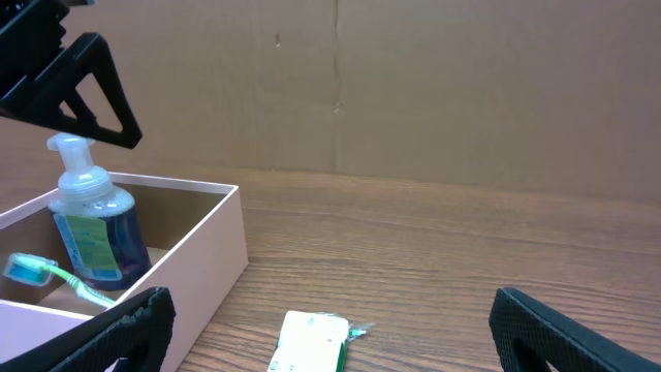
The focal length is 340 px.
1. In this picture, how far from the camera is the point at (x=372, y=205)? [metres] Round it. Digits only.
0.54
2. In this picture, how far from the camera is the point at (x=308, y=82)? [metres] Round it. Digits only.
0.58
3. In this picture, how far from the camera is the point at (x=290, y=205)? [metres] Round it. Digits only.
0.54
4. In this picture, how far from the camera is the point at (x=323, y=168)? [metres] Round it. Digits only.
0.65
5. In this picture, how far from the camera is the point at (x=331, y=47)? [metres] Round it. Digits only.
0.55
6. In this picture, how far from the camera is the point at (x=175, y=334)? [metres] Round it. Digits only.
0.27
